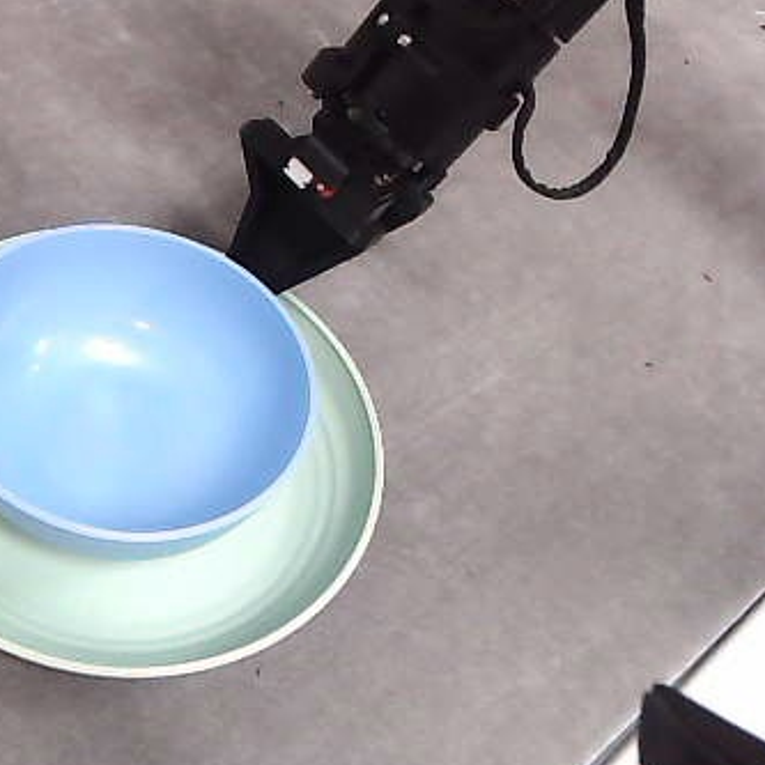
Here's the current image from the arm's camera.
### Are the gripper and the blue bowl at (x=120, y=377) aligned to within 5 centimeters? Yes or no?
No

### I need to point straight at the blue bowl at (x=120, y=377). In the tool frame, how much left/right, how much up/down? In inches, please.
Left by 2.3 inches, down by 1.7 inches

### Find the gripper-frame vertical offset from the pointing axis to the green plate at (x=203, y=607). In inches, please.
Down by 4.4 inches

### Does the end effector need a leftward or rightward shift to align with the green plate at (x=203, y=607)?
Left

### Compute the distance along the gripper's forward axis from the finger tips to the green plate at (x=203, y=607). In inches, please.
~9.4 inches

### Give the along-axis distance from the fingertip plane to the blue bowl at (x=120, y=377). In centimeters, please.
~30.9 centimeters

